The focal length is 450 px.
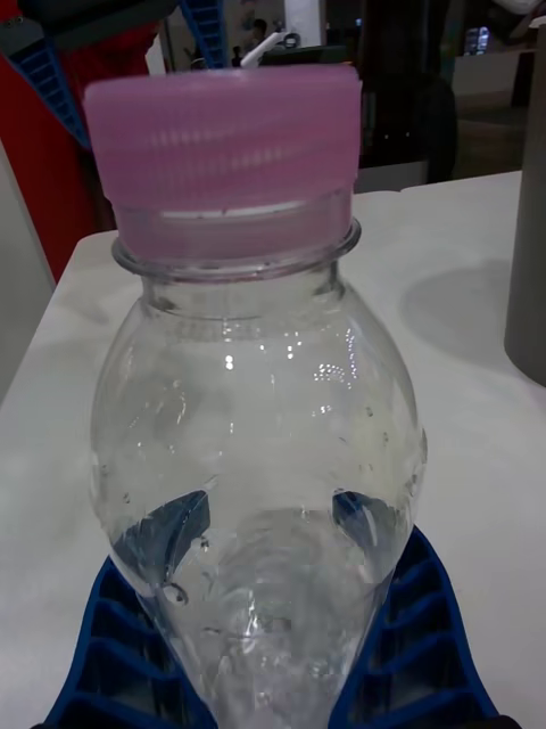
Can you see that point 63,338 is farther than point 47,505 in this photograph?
Yes

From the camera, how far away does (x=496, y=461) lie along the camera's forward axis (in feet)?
0.911

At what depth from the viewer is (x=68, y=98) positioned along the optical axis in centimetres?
31.6

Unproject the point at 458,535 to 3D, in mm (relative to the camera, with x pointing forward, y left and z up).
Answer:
(238, -102, -90)

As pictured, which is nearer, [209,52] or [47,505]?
[47,505]

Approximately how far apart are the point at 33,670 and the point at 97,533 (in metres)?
0.072

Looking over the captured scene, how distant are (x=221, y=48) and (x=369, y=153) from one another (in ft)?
4.235

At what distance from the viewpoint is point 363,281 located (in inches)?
20.39

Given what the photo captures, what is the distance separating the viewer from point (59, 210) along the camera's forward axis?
1.064 m

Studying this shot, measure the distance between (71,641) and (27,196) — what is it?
905 mm

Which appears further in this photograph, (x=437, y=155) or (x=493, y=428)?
(x=437, y=155)

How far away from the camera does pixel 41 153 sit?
102.8 cm

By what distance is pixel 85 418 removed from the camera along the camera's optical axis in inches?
13.69

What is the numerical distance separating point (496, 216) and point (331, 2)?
241.0 cm

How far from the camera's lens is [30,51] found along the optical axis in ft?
1.029

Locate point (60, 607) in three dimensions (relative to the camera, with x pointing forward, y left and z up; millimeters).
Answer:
(221, 104, -120)

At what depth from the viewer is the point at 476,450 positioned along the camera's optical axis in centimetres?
28.7

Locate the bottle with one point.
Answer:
[256,376]
